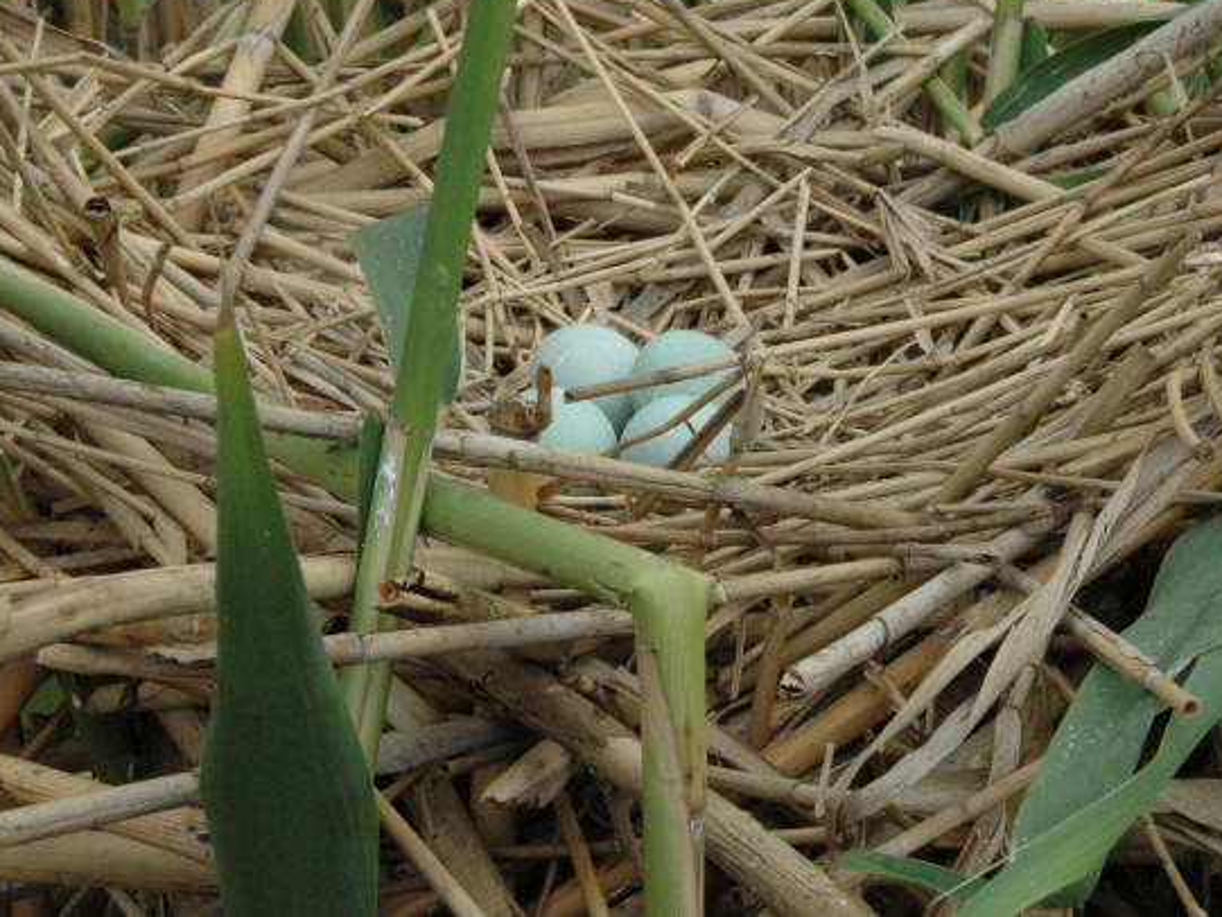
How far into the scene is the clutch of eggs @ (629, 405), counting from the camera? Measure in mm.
about 1419 millimetres
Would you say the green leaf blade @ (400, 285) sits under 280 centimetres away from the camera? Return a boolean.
true
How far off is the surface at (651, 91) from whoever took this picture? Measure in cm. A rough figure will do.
about 161 centimetres
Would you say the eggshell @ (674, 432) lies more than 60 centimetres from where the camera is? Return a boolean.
true
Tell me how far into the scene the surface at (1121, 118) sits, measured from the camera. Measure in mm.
about 1616 millimetres
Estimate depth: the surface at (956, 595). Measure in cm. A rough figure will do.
about 116 centimetres
